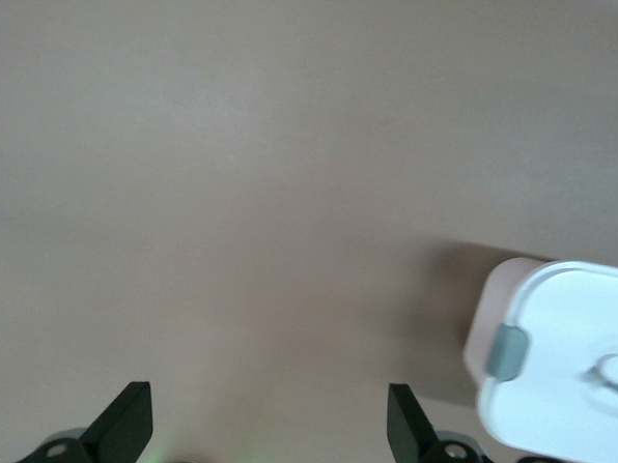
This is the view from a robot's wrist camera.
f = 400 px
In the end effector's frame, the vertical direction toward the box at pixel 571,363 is down.
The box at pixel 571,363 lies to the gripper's right.
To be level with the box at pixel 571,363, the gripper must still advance 289 mm.
